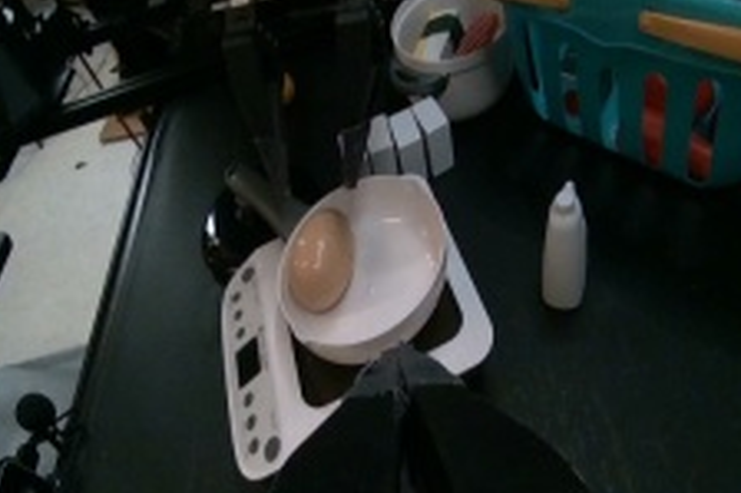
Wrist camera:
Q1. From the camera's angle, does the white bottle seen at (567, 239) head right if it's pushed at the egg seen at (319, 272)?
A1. no

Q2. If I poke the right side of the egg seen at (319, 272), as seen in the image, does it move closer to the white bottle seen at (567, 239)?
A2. no

